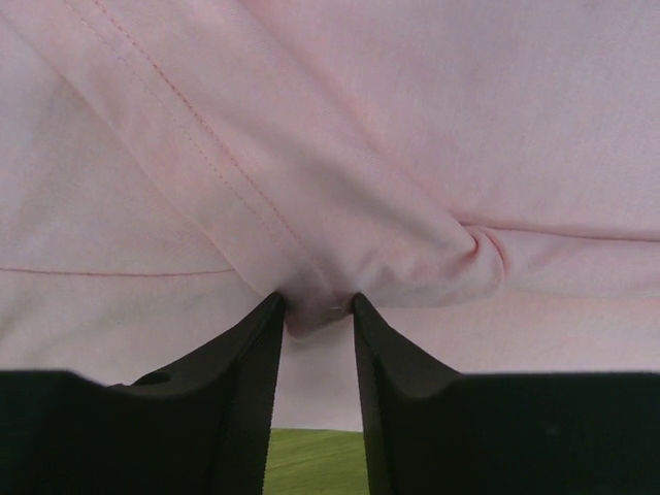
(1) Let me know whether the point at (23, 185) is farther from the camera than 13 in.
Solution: No
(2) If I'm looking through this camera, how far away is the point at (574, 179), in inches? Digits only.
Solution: 5.6
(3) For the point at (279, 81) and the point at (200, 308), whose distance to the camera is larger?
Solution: point at (200, 308)
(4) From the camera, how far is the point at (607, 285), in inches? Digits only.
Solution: 6.1
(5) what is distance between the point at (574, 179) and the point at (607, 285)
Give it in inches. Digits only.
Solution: 1.8
